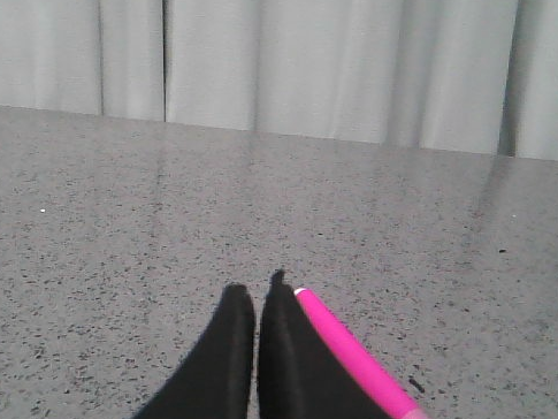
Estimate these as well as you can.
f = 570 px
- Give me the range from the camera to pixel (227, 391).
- 77 mm
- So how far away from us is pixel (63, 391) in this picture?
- 244 mm
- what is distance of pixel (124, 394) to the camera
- 247 mm
